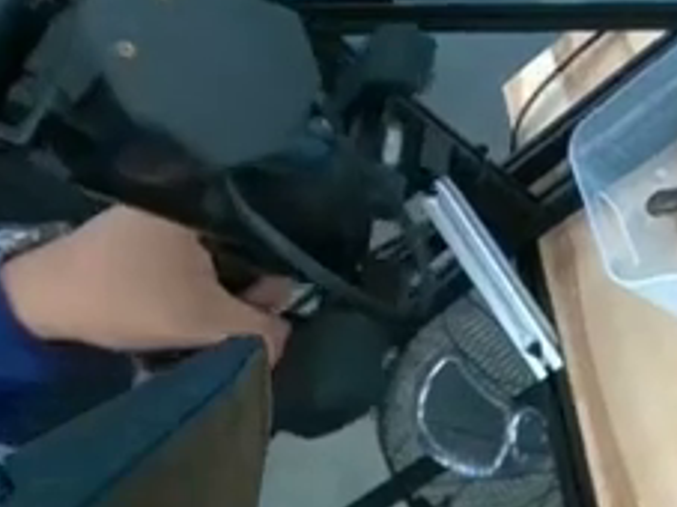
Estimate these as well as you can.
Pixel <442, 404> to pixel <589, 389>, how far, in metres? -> Around 0.723 metres, point to point.
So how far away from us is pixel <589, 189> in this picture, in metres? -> Close to 0.540 metres.
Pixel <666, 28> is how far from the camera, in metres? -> Roughly 0.532 metres from the viewpoint.
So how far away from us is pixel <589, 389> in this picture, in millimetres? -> Roughly 545 millimetres.
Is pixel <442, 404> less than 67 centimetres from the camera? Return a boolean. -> false
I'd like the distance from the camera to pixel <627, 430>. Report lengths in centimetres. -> Close to 50.8 centimetres.
